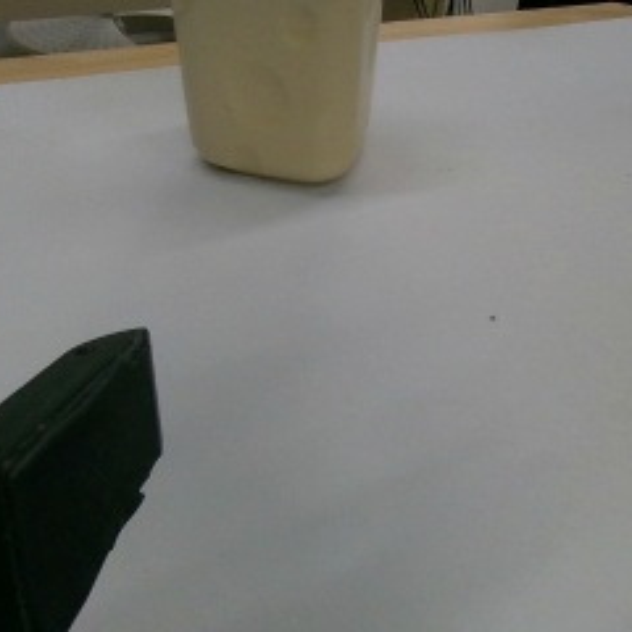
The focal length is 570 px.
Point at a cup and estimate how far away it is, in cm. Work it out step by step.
Position in the image: (277, 85)
Edge pixels: (185, 92), (369, 92)
Size in the image = 369 - 185 = 184 px
Physical size: about 8.4 cm
Depth = focal length * physical size / size in the image = 570 * 8.4 / 184 = 26.0 cm
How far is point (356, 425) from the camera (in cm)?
19.0
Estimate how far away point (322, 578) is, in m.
0.155
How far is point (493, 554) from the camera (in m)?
0.163
